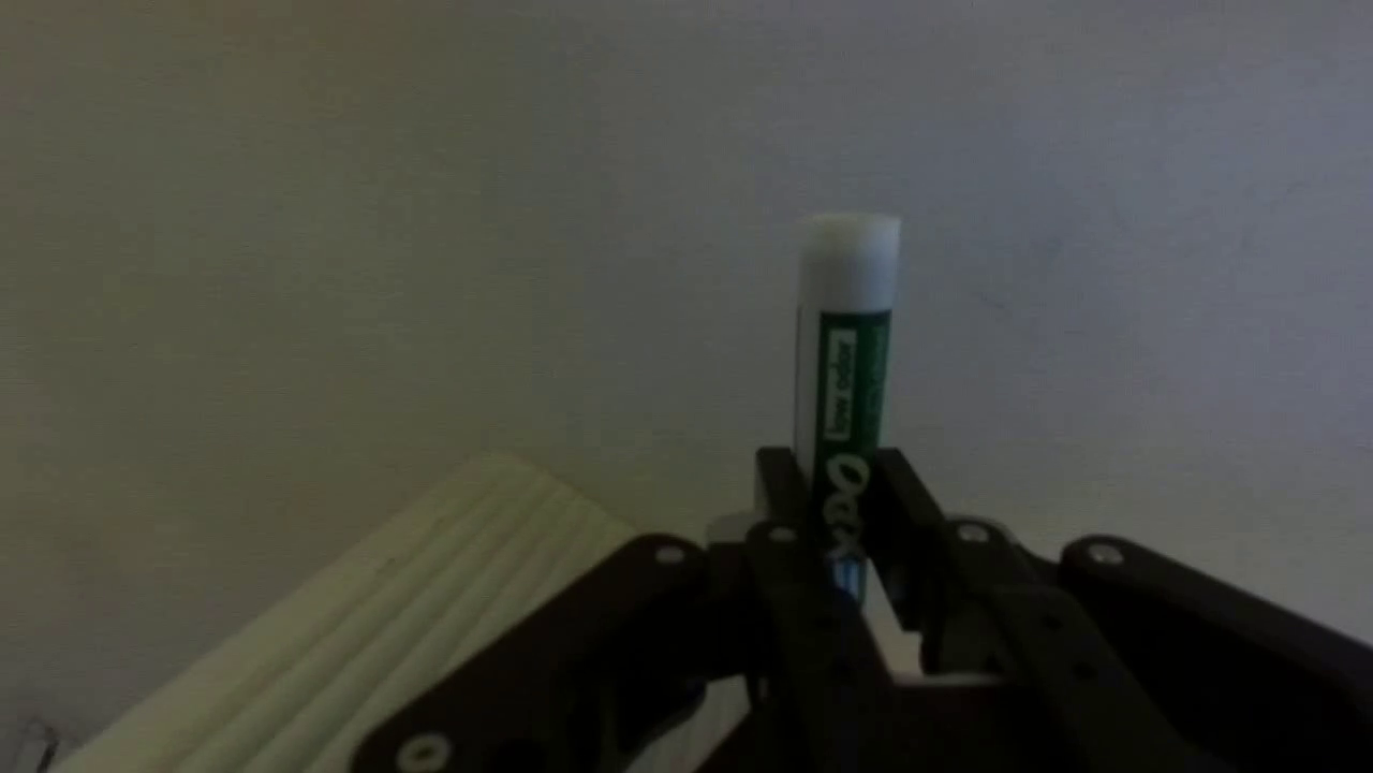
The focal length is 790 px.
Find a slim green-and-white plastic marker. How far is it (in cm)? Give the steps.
Location: (851, 245)
Opposite edges: (796, 403), (882, 409)
Span in the image = sqrt((882 - 796)^2 + (409 - 403)^2) = 86 px
Physical span ≈ 1.7 cm
Depth = focal length * physical span / span in the image = 790 * 1.7 / 86 = 15.6 cm
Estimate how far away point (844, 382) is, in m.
0.151
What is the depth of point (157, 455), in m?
0.258
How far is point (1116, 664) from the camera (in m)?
0.091
